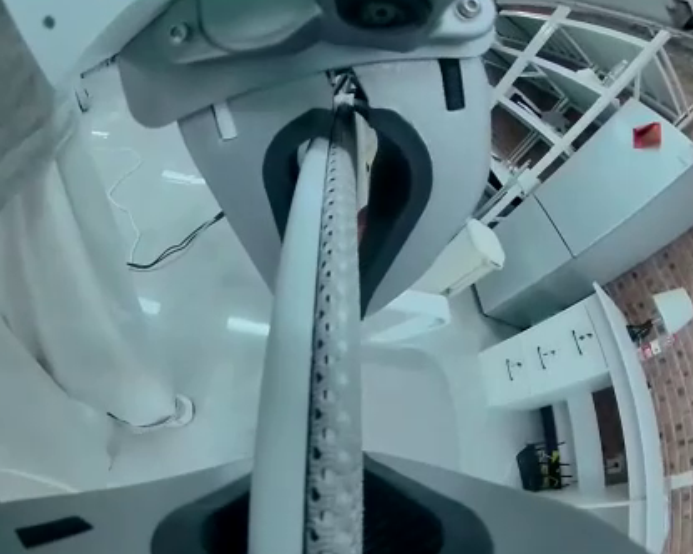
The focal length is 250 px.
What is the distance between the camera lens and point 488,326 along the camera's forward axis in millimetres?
1582

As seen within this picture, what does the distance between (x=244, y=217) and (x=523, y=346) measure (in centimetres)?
145.7

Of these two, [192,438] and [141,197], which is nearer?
[192,438]

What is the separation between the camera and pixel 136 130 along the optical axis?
134.8cm

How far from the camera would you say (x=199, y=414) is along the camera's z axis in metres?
0.655

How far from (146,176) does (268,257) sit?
5.289ft

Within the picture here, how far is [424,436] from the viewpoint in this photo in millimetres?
935

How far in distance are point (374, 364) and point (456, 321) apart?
708 millimetres

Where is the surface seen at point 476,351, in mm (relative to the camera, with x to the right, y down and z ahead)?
(795, 422, 1397)

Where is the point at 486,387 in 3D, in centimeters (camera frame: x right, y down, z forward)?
(81.1, 59.7, 124.7)

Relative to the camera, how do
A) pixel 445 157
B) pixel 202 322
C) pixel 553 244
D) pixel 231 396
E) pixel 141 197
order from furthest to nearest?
pixel 553 244
pixel 141 197
pixel 202 322
pixel 231 396
pixel 445 157

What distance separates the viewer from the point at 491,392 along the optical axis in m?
1.205

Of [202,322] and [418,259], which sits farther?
[202,322]

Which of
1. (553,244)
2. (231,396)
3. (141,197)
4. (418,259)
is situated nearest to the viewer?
(418,259)

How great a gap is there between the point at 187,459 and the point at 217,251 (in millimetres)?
849

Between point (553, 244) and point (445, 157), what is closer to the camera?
point (445, 157)

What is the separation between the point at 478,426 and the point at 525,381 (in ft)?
1.099

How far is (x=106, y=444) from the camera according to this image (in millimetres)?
463

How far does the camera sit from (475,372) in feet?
4.244

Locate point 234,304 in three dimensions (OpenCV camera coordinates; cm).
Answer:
(-44.5, 10.0, 94.1)

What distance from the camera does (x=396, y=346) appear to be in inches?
44.99

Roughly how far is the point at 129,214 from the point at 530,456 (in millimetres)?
2528

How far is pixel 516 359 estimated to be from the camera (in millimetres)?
1140
